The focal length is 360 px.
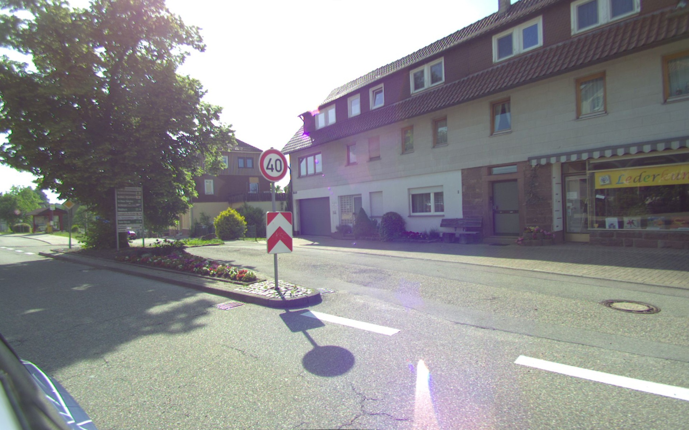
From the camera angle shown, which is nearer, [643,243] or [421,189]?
[643,243]

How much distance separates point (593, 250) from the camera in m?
10.3

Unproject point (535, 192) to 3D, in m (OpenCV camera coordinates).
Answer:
(6.69, -0.70, 12.20)

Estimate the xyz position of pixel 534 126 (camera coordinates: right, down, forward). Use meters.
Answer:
(6.67, -2.89, 12.21)

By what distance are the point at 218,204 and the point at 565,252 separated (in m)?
41.4

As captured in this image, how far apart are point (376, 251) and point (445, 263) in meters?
4.52

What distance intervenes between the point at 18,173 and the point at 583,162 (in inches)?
925

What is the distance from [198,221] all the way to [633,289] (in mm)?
43809

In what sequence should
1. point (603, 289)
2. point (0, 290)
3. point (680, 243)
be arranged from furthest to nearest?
point (680, 243) > point (0, 290) > point (603, 289)

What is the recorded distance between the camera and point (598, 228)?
1337cm

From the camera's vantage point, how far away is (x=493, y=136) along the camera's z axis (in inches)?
527

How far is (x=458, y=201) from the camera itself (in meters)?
14.6

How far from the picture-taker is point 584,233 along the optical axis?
38.6ft

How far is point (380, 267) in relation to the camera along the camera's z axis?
10041mm

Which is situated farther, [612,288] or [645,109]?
[645,109]

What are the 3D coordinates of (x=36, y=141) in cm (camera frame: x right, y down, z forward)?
(-1198, -278, 1416)

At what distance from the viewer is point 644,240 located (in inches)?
395

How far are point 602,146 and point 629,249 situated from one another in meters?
3.06

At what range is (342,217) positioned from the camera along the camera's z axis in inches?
812

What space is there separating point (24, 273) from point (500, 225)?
16.6m

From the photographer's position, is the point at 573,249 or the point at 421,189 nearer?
the point at 573,249

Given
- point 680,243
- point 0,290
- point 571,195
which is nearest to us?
point 0,290

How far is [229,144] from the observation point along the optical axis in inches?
636
